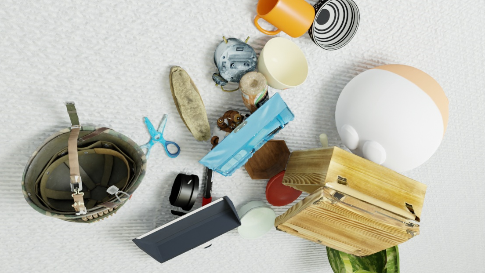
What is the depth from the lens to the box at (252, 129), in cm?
92.9
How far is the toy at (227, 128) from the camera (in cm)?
94.9
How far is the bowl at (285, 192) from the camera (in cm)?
113.5
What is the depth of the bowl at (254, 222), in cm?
113.3
